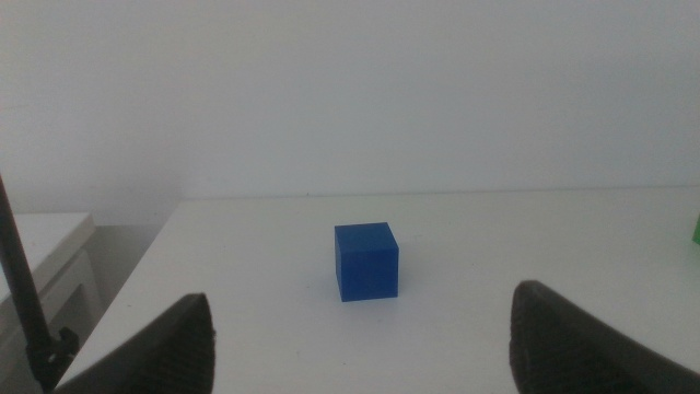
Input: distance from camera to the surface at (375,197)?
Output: 665 millimetres
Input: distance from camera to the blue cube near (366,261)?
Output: 440 millimetres
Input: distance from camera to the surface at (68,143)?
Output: 630 millimetres
